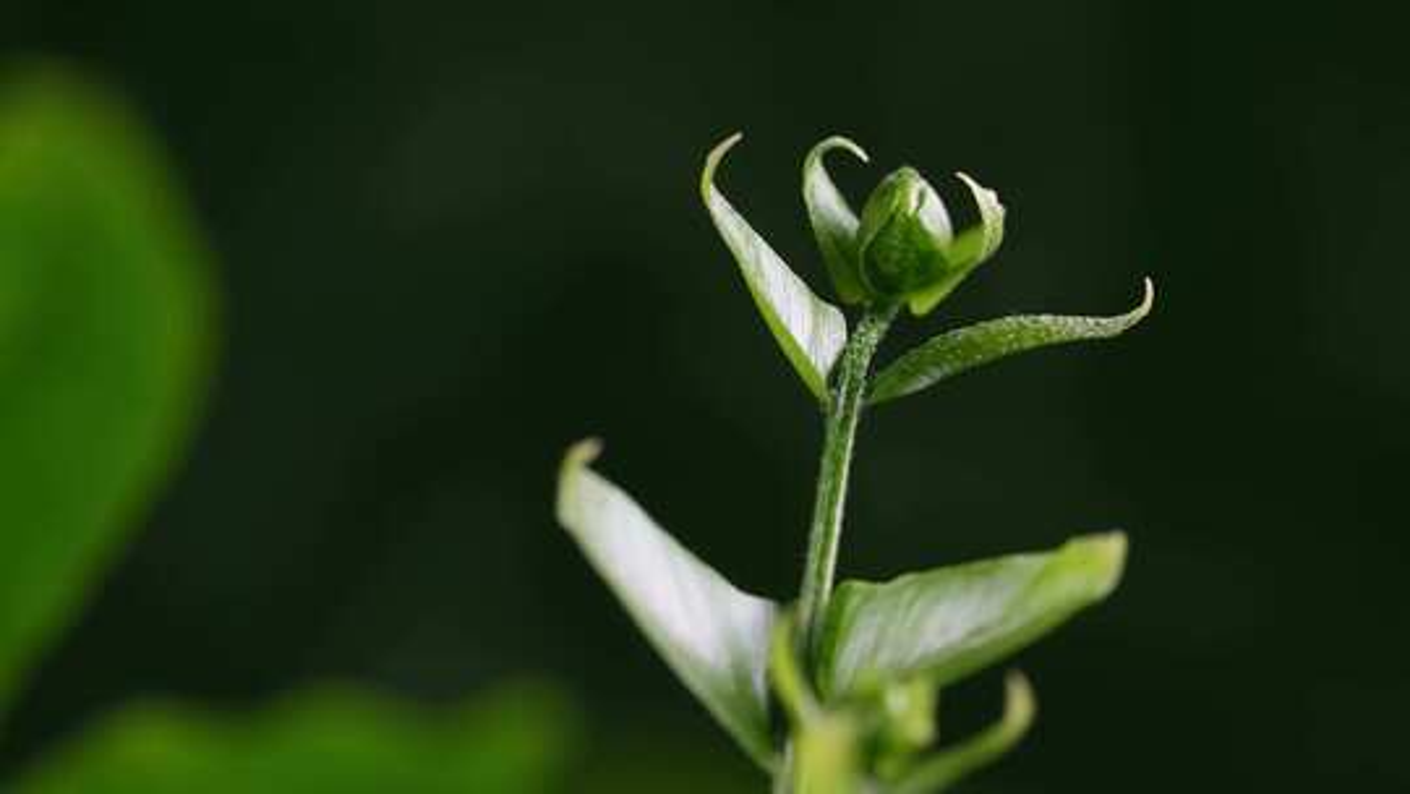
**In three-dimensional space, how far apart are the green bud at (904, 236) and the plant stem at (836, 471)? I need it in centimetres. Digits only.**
1.4

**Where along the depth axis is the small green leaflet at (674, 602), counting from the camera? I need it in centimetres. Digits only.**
14.8

